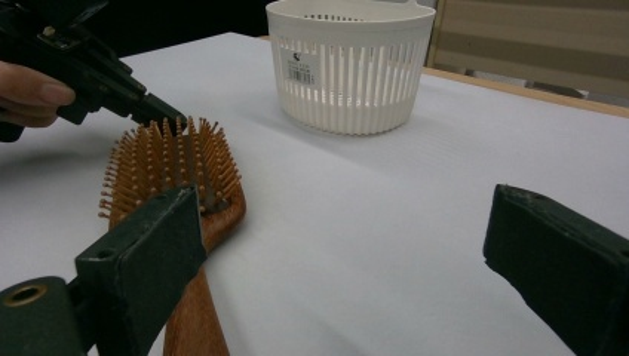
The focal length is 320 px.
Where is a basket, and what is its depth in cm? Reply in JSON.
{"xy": [350, 43], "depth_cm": 25.2}
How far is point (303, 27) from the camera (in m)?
0.259
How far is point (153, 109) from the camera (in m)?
0.267
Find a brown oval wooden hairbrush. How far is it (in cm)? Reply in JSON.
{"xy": [162, 159], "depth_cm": 22.5}
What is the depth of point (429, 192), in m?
0.239
